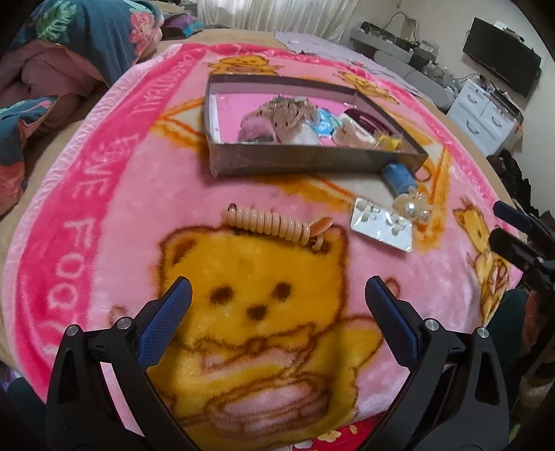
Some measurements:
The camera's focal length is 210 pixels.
As for point (212, 305) and point (419, 163), the farther away is point (419, 163).
The range from the camera to point (155, 90) is 30.8cm.
Along the camera's viewing axis, point (370, 267) is 16.1cm out.
Of point (436, 183) and point (355, 292), the camera is farther from point (436, 183).
